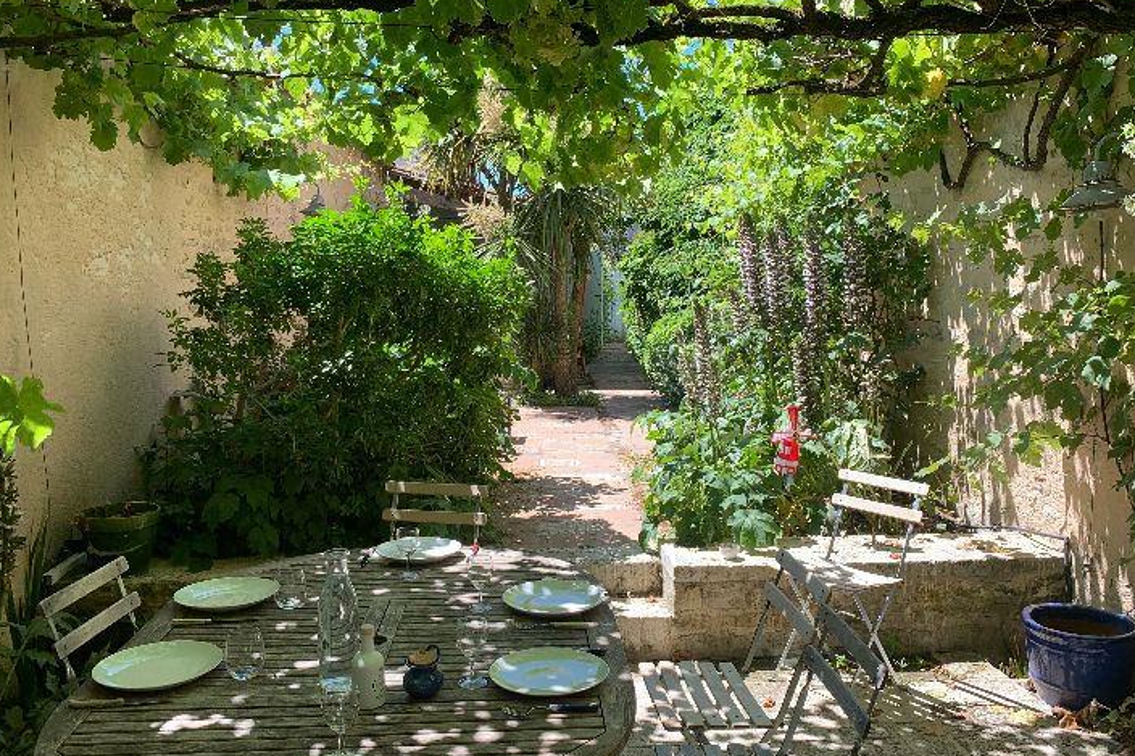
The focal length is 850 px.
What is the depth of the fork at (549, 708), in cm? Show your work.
Edges: (501, 710), (599, 708)
True span ≈ 25.3 cm
Span in the image = √((599 − 501)² + (710 − 708)²) = 98 px
Distance from the camera = focal length × true span / span in the image = 850 × 25.3 / 98 = 219.4 cm
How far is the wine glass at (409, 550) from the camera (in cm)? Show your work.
Edges: (407, 526), (407, 580)
True span ≈ 21.8 cm
Span in the image = 580 − 526 = 54 px
Distance from the camera = focal length × true span / span in the image = 850 × 21.8 / 54 = 343.1 cm
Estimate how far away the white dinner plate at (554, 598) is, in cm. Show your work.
Edges: (502, 598), (606, 598)
True span ≈ 35.8 cm
Span in the image = 606 − 502 = 104 px
Distance from the camera = focal length × true span / span in the image = 850 × 35.8 / 104 = 292.6 cm
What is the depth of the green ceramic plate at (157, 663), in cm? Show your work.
Edges: (90, 677), (223, 653)
True span ≈ 37.7 cm
Span in the image = √((223 − 90)² + (677 − 653)²) = 135 px
Distance from the camera = focal length × true span / span in the image = 850 × 37.7 / 135 = 237.4 cm
